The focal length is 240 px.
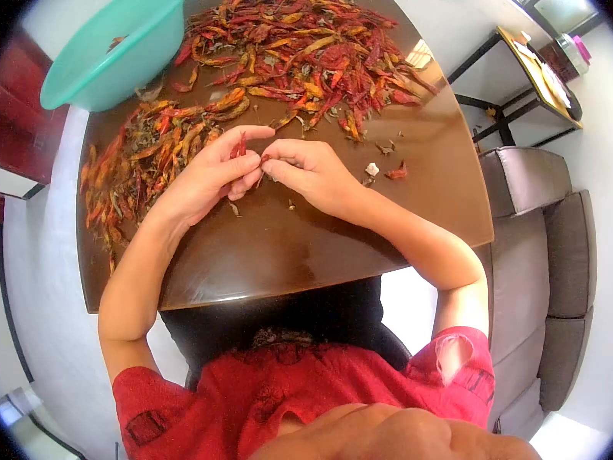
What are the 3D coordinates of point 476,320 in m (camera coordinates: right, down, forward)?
(0.232, 0.123, 0.242)

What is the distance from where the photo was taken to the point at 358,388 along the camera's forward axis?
0.779ft

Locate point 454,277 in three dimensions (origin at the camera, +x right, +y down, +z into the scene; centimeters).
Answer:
(20.6, 6.6, 27.8)

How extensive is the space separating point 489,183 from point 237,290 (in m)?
0.899

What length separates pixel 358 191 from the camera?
0.822 feet

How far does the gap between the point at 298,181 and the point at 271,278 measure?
0.501ft

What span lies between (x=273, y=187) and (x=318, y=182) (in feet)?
0.338

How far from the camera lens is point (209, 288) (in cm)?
30.5

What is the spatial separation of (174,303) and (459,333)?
1.291ft

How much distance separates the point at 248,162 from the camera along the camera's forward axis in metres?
0.238

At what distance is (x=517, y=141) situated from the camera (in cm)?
120.1

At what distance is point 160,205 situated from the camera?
0.705ft

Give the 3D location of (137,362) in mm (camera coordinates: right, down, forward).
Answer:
(-225, 173, 214)

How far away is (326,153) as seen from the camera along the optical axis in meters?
0.239

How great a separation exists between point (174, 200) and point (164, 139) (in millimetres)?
140

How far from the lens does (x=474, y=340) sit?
212 mm

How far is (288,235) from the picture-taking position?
1.081 feet

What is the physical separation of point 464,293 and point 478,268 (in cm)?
4.6
